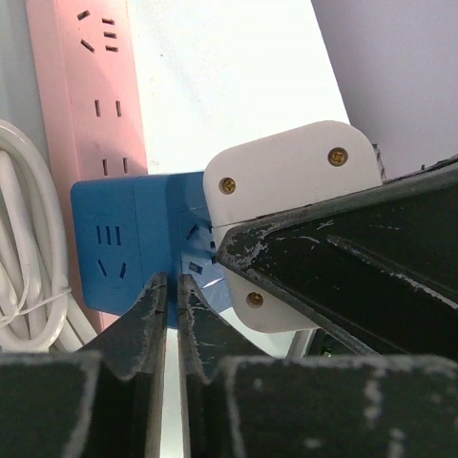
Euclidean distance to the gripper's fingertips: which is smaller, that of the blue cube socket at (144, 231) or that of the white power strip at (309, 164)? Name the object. blue cube socket
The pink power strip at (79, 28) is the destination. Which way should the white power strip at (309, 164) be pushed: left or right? left
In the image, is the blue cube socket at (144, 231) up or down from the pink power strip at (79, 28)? down
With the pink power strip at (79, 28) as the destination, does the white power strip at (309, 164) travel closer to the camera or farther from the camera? farther
